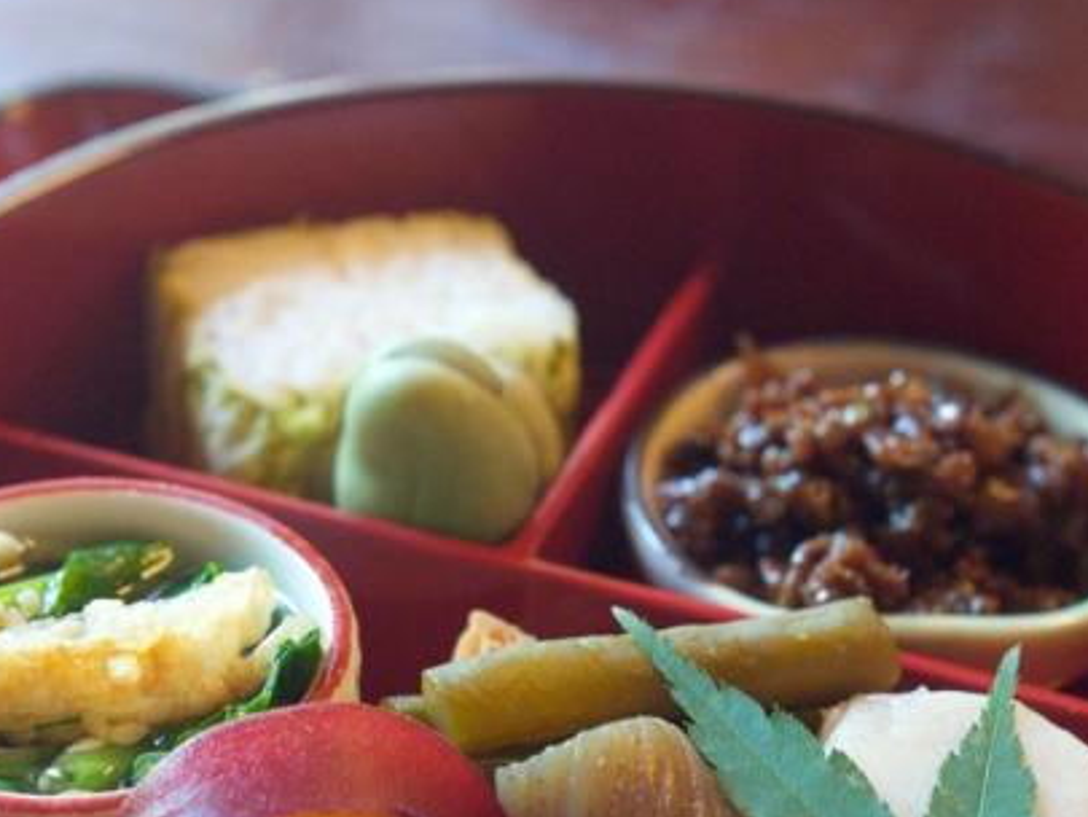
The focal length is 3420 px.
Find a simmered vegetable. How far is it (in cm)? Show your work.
Pixel: (635, 686)
Endpoints: (425, 708), (893, 643)
Size in the image = √((893 − 425)² + (708 − 643)²) = 472 px
True size ≈ 4.4 cm
Distance from the camera = focal length × true size / size in the image = 3420 × 4.4 / 472 = 31.9 cm
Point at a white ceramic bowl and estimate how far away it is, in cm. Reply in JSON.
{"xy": [922, 630], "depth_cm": 35.6}
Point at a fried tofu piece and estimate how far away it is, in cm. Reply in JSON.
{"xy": [79, 665], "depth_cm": 31.6}
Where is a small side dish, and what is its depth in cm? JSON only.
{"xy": [909, 498], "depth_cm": 37.9}
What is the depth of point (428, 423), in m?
0.362
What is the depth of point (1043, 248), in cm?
40.2
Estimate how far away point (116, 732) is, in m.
0.317
